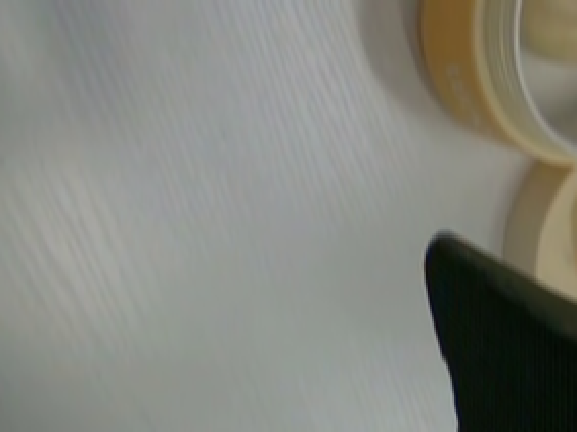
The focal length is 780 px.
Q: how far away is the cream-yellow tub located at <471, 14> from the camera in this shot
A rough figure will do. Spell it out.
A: twenty-nine centimetres
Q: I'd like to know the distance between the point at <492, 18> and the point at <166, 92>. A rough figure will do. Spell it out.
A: twelve centimetres
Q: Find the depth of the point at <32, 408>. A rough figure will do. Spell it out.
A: twenty-nine centimetres
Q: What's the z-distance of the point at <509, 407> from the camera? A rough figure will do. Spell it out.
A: twelve centimetres
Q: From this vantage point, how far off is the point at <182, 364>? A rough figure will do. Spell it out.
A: thirty-two centimetres
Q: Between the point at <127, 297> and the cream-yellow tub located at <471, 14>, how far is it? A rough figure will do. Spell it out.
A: seventeen centimetres
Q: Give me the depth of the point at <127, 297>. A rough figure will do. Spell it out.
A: thirty centimetres
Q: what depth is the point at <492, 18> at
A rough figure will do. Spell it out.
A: twenty-nine centimetres
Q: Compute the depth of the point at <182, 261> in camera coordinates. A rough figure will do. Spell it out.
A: thirty centimetres
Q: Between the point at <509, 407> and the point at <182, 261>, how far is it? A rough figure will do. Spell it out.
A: twenty centimetres
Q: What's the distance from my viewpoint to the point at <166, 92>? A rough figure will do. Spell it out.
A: twenty-eight centimetres
